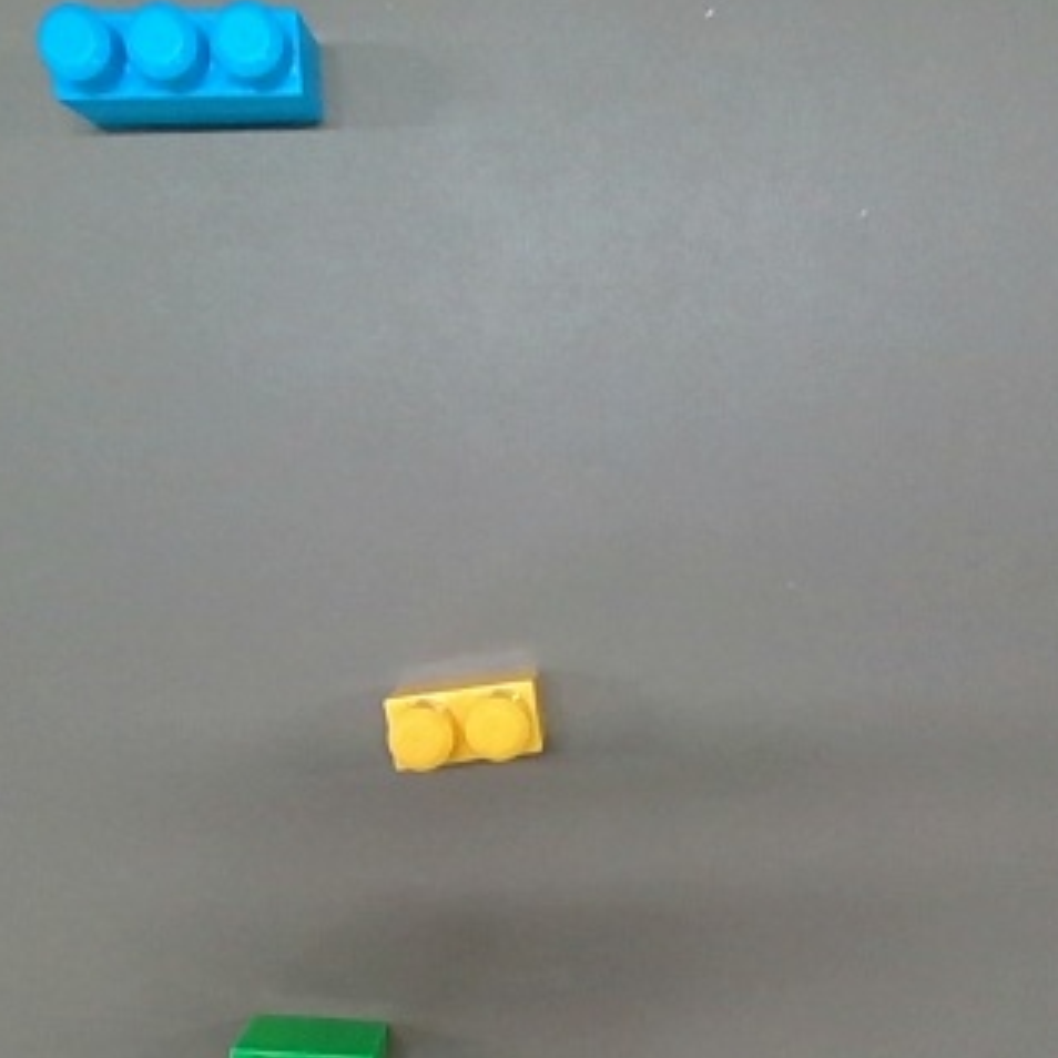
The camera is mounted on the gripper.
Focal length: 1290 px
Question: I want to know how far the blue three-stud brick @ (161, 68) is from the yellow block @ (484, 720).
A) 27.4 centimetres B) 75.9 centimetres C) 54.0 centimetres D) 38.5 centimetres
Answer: A)

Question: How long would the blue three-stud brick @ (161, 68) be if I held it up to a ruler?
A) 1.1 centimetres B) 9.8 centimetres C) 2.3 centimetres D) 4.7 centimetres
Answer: B)

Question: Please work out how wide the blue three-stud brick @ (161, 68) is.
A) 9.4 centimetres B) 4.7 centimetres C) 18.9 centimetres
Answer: B)

